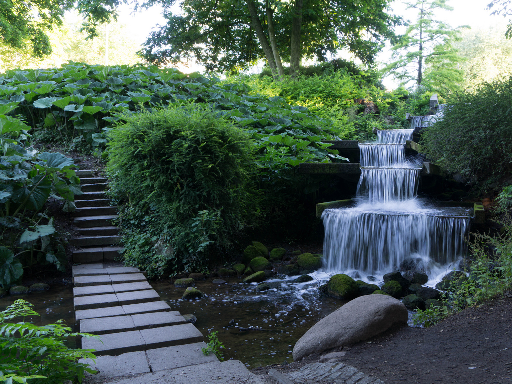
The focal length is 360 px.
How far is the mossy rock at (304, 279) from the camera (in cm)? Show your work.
Edges: (294, 280), (312, 277)
Physical size ≈ 32.7 cm
Size in the image = √((312 - 294)² + (280 - 277)²) = 18 px
Distance = focal length × physical size / size in the image = 360 × 32.7 / 18 = 654.0 cm
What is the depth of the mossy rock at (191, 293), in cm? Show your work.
Edges: (181, 297), (204, 295)
Physical size ≈ 33.8 cm
Size in the image = √((204 - 181)² + (297 - 295)²) = 23 px
Distance = focal length × physical size / size in the image = 360 × 33.8 / 23 = 529.0 cm
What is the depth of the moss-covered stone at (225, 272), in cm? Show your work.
Edges: (217, 272), (236, 272)
Physical size ≈ 34.2 cm
Size in the image = 236 - 217 = 19 px
Distance = focal length × physical size / size in the image = 360 × 34.2 / 19 = 648.0 cm
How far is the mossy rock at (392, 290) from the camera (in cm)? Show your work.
Edges: (382, 285), (400, 295)
Physical size ≈ 32.4 cm
Size in the image = √((400 - 382)² + (295 - 285)²) = 21 px
Distance = focal length × physical size / size in the image = 360 × 32.4 / 21 = 555.4 cm
